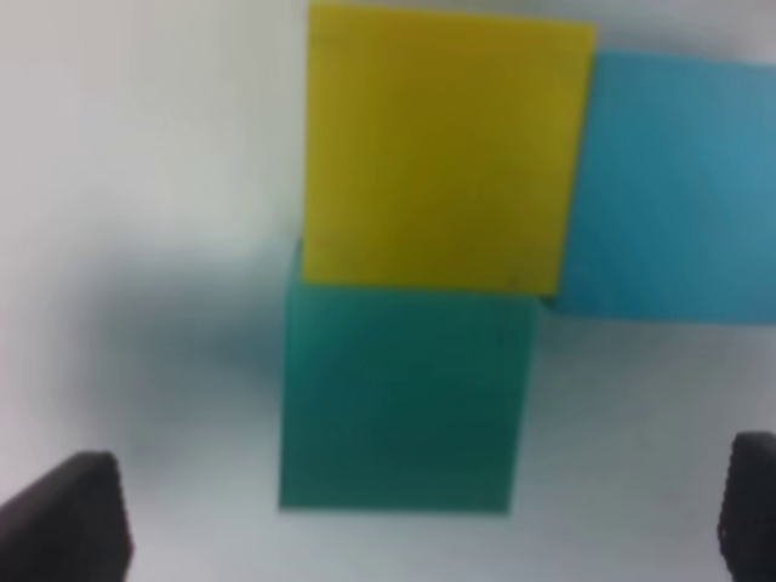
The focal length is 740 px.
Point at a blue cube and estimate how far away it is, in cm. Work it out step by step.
Position in the image: (672, 182)
Opposite edges: (664, 318), (681, 58)
Size in pixels = √((681 − 664)² + (318 − 58)²) = 261 px
Actual size ≈ 4.2 cm
Depth = focal length × actual size / size in pixels = 740 × 4.2 / 261 = 11.9 cm
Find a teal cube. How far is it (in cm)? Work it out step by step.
Position in the image: (406, 394)
Opposite edges: (284, 391), (520, 411)
Size in pixels = √((520 − 284)² + (411 − 391)²) = 237 px
Actual size ≈ 4.0 cm
Depth = focal length × actual size / size in pixels = 740 × 4.0 / 237 = 12.5 cm
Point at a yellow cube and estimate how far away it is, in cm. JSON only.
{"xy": [443, 147], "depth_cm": 11.1}
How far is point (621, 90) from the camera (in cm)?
11.6
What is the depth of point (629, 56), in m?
0.114
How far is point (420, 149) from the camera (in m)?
0.111
